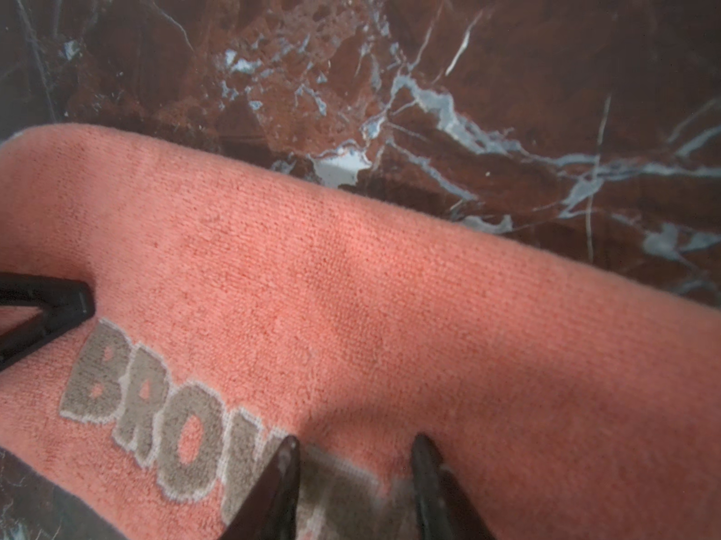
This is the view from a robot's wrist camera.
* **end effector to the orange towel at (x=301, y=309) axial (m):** 0.023
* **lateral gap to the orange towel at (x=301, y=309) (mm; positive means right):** -15
